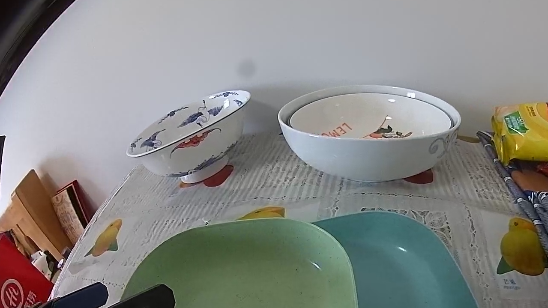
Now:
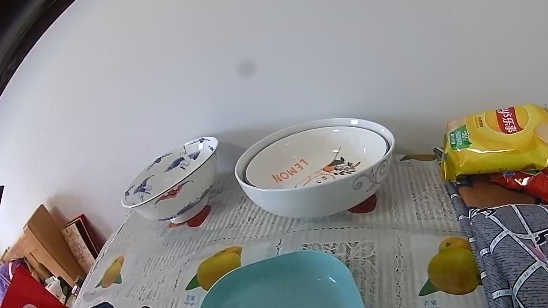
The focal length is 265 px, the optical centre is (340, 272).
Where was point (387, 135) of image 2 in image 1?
[450, 110]
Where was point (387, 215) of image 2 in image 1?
[448, 189]
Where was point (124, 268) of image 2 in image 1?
[122, 233]
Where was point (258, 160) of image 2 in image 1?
[302, 113]
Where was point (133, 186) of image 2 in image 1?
[141, 139]
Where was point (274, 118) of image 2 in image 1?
[313, 79]
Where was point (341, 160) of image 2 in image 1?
[389, 129]
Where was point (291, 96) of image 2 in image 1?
[336, 57]
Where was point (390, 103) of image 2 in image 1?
[439, 80]
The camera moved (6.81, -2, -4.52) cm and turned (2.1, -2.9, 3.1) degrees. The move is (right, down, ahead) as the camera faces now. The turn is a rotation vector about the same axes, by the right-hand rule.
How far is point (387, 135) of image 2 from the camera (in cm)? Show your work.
Same point in image 1: (450, 110)
Lens distortion: too large to triangulate
Estimated depth ≈ 29.0 cm
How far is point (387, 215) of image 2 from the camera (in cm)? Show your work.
Same point in image 1: (448, 189)
Lens distortion: too large to triangulate
Estimated depth ≈ 29.7 cm
